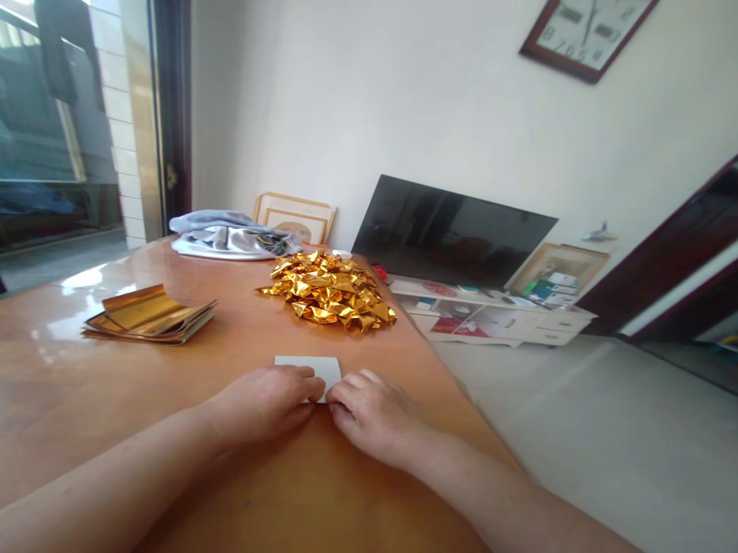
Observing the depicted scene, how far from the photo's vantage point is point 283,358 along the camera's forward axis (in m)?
0.39

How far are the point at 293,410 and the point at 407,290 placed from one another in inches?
55.37

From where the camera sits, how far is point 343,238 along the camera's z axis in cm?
158.1

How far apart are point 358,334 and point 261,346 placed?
21.4 cm

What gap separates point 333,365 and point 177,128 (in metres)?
1.41

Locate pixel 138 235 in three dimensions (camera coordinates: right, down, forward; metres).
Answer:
(-1.270, -0.303, 1.225)

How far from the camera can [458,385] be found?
1.465 ft

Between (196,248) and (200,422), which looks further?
(196,248)

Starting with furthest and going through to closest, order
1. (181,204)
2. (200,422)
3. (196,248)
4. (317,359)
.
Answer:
1. (181,204)
2. (196,248)
3. (317,359)
4. (200,422)

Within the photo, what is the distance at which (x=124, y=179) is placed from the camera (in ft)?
3.57

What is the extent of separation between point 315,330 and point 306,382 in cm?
25.0

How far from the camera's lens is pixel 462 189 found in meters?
1.64

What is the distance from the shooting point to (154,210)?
1.14 m

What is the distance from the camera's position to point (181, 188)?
3.732 feet

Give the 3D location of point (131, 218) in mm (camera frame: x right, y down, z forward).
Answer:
(-1278, -414, 1196)

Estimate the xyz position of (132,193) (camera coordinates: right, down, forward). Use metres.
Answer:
(-1.193, -0.560, 1.130)

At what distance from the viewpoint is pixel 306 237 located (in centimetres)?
158.7

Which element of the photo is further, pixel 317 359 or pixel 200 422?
pixel 317 359

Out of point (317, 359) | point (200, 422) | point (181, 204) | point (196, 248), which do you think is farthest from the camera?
point (181, 204)

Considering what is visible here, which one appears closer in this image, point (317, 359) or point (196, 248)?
point (317, 359)

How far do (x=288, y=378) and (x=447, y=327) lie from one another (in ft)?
6.71

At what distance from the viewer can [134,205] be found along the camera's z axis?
3.810 ft

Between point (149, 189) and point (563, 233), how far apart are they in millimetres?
2872
